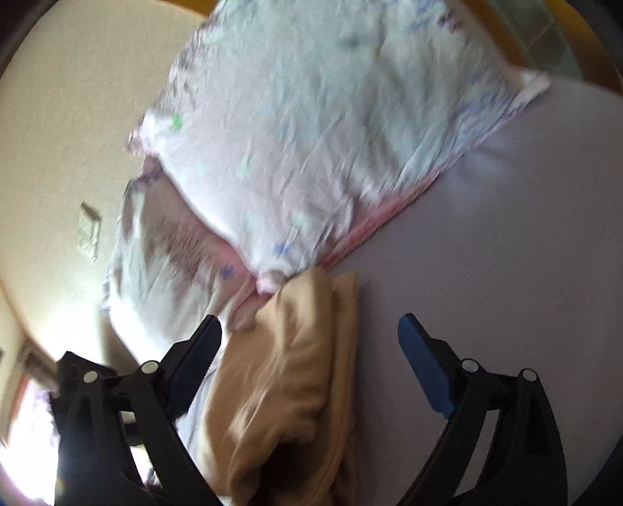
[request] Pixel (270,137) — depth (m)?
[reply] 0.191 meters or so.
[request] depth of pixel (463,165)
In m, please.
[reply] About 0.201 meters from the camera.
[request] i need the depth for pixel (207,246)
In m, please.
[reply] 0.333 meters or so.
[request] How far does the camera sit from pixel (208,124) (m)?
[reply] It's roughly 0.197 meters from the lens.
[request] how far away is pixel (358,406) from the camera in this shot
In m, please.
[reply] It's about 0.154 meters away.
